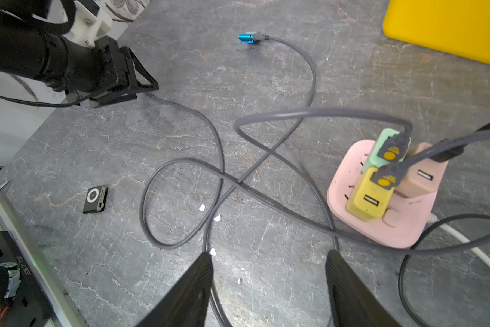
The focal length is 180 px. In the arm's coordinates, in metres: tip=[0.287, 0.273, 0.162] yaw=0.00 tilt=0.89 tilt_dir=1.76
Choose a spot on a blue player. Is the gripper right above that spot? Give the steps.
Blue player: at (247, 38)
Spot straight below the gripper: (292, 252)
Gap right in the image ≈ -0.065 m
Gap up in the image ≈ 0.341 m
Image right, in the arm's axes = (cos(yaw), sin(yaw)) = (cos(0.00), sin(0.00)) = (1.000, 0.000)
Image up, in the arm's axes = (-sin(yaw), cos(yaw)) = (0.000, 1.000)
Move = gap right × image right + gap up × image up = -0.065 × (1.000, 0.000) + 0.341 × (0.000, 1.000) = (-0.065, 0.341) m
Goal = tip + move = (0.287, 0.273) + (-0.065, 0.341) = (0.222, 0.614) m
Distance to move = √((-0.065)² + 0.341²) = 0.347 m
Lined up (within 0.02 m)? 0.347 ≥ 0.02, so no
